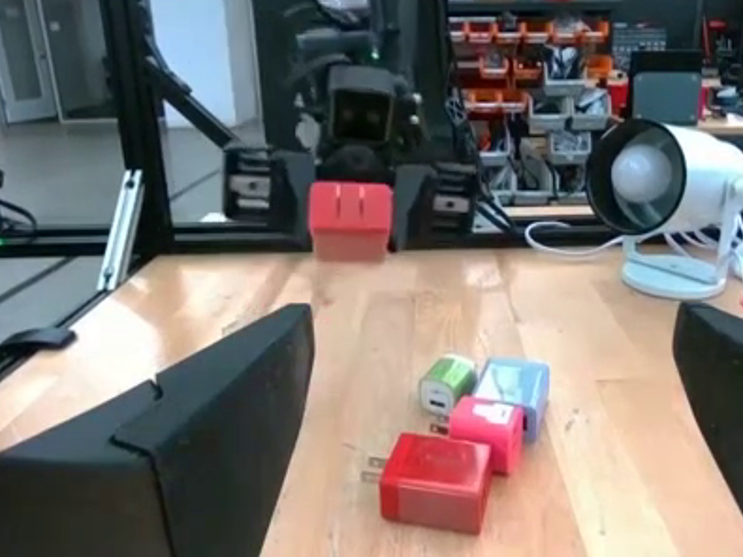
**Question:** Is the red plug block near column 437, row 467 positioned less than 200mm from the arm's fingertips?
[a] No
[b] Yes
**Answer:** [a] No

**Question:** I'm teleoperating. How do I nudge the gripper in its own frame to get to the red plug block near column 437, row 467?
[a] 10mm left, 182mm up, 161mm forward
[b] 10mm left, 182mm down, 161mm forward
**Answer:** [b] 10mm left, 182mm down, 161mm forward

